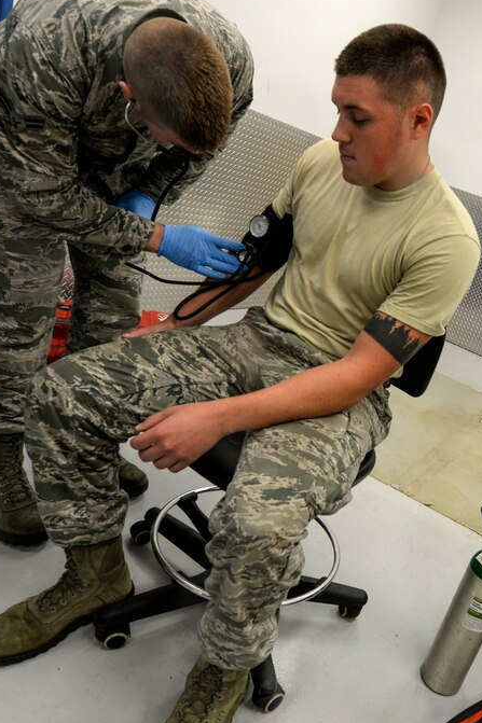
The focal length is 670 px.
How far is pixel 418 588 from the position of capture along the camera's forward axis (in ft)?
6.83

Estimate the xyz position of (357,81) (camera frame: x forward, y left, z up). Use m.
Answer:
(1.40, -0.24, 0.58)

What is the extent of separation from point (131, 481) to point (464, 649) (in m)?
1.04

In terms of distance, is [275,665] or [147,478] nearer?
[275,665]

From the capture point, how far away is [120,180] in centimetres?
175

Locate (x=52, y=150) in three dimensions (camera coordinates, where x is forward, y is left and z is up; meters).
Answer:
(1.45, 0.41, 0.45)

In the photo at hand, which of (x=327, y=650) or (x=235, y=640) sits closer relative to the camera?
(x=235, y=640)

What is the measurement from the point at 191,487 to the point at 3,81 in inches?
52.8

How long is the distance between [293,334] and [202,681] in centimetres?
79

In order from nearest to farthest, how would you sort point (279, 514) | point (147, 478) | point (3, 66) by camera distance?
point (279, 514) → point (3, 66) → point (147, 478)

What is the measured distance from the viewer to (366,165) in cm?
145

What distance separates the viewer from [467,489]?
2.76m

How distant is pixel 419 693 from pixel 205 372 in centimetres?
100

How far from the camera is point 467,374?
4.17 meters

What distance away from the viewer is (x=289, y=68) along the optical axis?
141 inches

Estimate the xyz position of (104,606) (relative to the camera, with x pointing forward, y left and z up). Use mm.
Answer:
(1571, 323, -578)

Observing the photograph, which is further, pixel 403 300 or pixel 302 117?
pixel 302 117

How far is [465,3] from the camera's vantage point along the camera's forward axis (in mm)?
4656

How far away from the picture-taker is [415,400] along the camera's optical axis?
11.3ft

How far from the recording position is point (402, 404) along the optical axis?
11.1 ft

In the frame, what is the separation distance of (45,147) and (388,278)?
791mm

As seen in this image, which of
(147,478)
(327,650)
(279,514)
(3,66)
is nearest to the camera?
(279,514)

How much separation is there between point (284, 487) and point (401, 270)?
55cm
